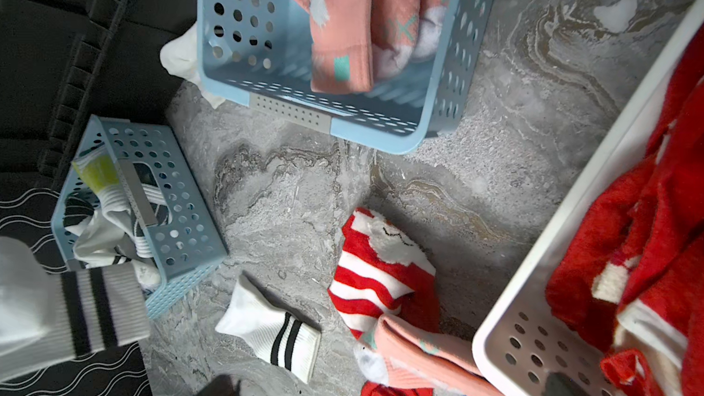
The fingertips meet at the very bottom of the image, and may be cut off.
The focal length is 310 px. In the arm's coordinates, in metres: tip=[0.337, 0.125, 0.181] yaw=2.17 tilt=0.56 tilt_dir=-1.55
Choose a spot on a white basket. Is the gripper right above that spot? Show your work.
White basket: pixel (525, 345)
Going straight down, the gripper lands at: (499, 250)
Offset right in the picture ~ 0.026 m
Offset up in the picture ~ -0.043 m
Picture right, in the arm's axes = (cos(yaw), sin(yaw)) = (cos(2.17), sin(2.17)) = (-0.564, 0.826)
Picture up, in the arm's axes = (-sin(yaw), cos(yaw)) = (-0.826, -0.564)
Move = offset right * picture right + offset up * picture up = 0.026 * (-0.564, 0.826) + (-0.043) * (-0.826, -0.564) = (0.021, 0.046) m
Target = tip + move = (0.337, 0.125) + (0.021, 0.046) = (0.358, 0.171) m
Distance to move = sqrt(0.021**2 + 0.046**2) = 0.051 m
Lined up (within 0.02 m)? 0.051 >= 0.02, so no
